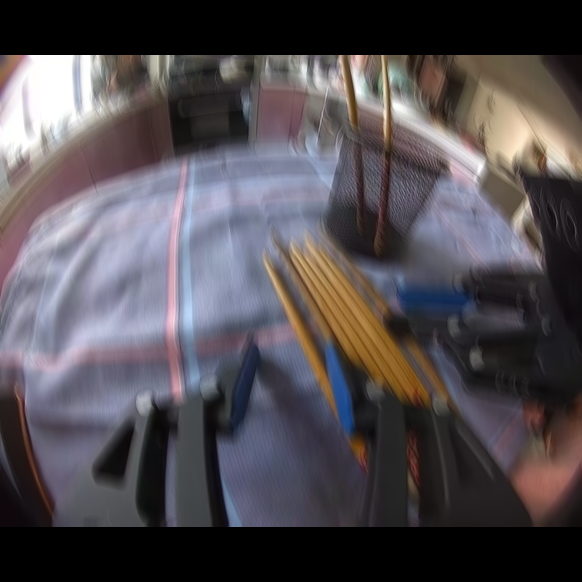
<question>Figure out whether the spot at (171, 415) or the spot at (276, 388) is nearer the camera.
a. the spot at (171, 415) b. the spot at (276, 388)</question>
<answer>a</answer>
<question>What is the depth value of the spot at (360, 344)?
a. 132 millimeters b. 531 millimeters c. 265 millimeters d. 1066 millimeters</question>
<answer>a</answer>
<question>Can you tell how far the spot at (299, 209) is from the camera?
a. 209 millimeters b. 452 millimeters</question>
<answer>a</answer>
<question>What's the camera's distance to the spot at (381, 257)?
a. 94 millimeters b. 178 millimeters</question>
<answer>b</answer>
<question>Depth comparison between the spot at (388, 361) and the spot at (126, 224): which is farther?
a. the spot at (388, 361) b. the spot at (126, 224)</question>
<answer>b</answer>
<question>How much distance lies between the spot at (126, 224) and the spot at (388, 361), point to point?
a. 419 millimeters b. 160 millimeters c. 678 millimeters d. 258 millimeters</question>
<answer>d</answer>
